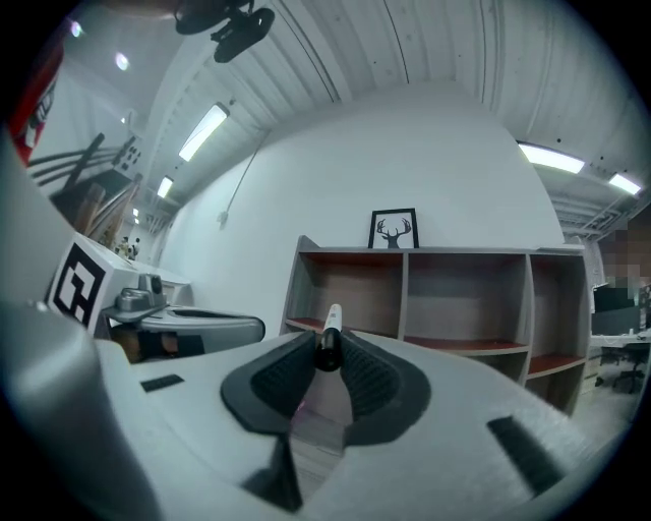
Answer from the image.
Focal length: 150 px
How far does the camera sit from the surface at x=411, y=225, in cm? 45.2 cm.
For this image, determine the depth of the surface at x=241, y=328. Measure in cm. 11.2 cm.
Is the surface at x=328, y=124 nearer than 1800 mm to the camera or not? Yes.
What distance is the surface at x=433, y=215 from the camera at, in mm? 452 mm.
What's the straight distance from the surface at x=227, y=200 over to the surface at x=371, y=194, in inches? 52.5 in.
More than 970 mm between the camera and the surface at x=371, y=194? No.
